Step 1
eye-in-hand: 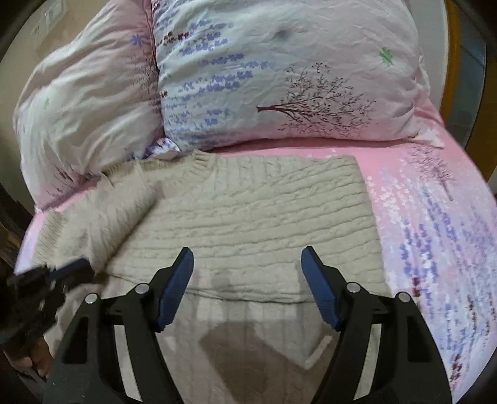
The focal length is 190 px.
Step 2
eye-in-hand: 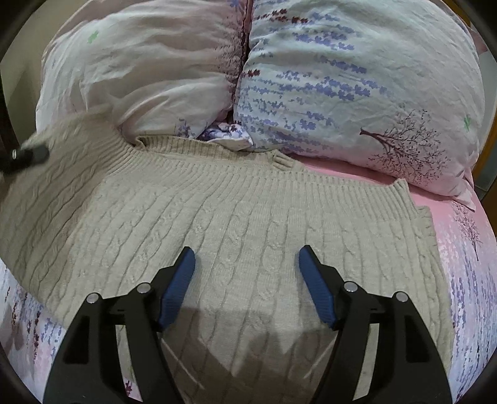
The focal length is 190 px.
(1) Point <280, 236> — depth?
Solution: 12.7 cm
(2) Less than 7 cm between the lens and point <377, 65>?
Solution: No
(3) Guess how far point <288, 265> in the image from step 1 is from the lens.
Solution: 14.1 cm
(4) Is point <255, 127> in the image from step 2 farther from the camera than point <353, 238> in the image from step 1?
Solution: Yes
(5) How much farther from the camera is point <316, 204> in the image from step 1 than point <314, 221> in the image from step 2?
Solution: 2.5 cm
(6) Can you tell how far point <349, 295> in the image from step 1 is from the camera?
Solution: 6.7 cm
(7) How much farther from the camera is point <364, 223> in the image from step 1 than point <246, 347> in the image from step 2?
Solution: 5.9 cm
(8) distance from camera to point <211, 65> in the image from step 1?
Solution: 17.1 cm
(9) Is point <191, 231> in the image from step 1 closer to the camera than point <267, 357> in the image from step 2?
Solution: No
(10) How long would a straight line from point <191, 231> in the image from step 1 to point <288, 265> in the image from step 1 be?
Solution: 9.6 cm
